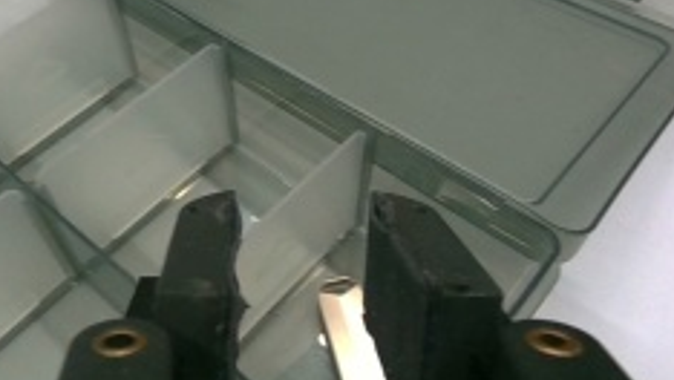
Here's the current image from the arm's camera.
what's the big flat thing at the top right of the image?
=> clear grey plastic lid
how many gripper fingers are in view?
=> There are two gripper fingers.
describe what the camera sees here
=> A black two-fingered gripper is over an open, clear grey plastic box with compartments, with a shiny copper-coloured metal piece between its fingers.
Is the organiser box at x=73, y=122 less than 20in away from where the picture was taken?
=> Yep.
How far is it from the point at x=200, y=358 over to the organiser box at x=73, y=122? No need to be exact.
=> 6in.
